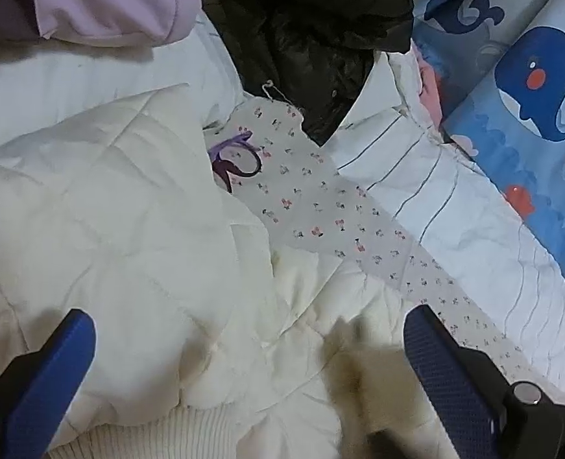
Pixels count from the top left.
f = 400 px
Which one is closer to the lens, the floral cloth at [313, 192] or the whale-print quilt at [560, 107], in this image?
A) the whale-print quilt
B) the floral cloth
B

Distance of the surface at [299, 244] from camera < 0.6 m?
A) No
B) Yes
B

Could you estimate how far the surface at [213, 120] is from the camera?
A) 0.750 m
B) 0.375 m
B

